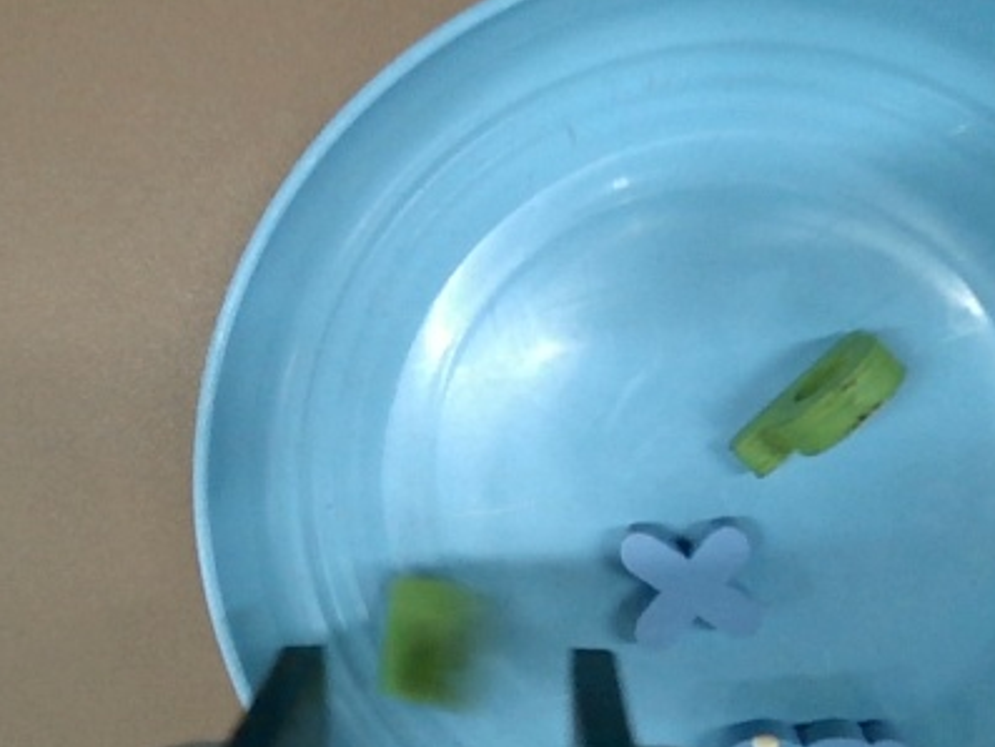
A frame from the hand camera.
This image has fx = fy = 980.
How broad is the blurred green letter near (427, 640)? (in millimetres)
roughly 19 millimetres

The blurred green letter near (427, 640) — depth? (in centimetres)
roughly 19.4 centimetres

